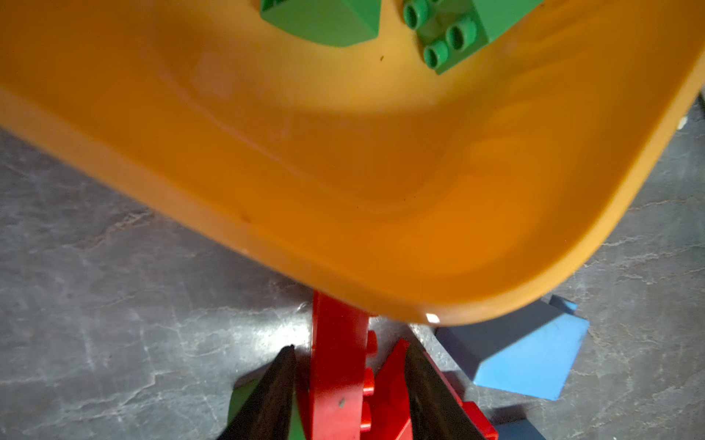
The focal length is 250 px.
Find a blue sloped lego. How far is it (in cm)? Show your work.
Location: (534, 354)
Edges: (464, 373), (582, 339)
Size in pixels = √((582 − 464)² + (373 − 339)²) = 123 px
True size ≈ 5.7 cm
Depth = focal length × true size / size in pixels = 250 × 5.7 / 123 = 11.6 cm
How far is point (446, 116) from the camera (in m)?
0.112
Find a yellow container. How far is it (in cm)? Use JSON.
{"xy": [343, 171], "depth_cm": 10.8}
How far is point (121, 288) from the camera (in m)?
0.104
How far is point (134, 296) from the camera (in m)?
0.105
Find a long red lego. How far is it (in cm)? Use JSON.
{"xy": [335, 362], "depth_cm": 9.3}
